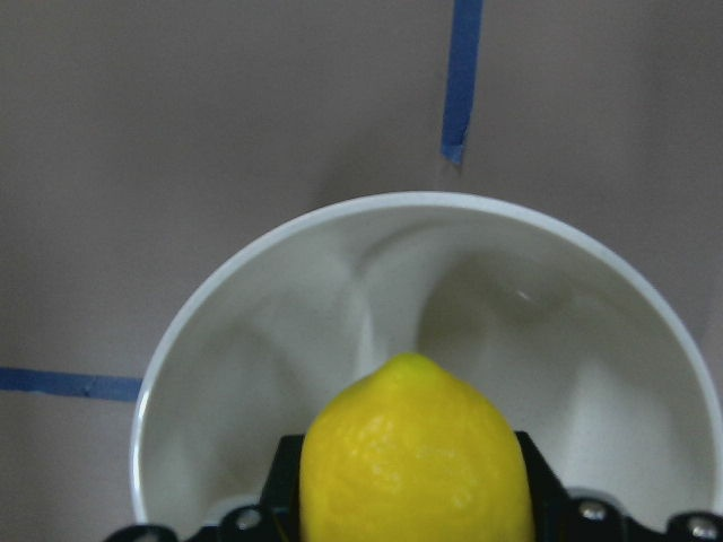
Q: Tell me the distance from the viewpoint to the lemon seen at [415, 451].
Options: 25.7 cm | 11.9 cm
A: 11.9 cm
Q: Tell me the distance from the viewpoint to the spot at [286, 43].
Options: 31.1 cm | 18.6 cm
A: 18.6 cm
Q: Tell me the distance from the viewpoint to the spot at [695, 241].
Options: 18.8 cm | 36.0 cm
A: 18.8 cm
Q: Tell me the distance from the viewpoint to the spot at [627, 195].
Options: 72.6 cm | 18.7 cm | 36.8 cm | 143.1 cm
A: 18.7 cm
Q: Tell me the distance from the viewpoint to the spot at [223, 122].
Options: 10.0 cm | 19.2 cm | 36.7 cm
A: 19.2 cm
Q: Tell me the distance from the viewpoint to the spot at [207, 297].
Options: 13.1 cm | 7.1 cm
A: 13.1 cm
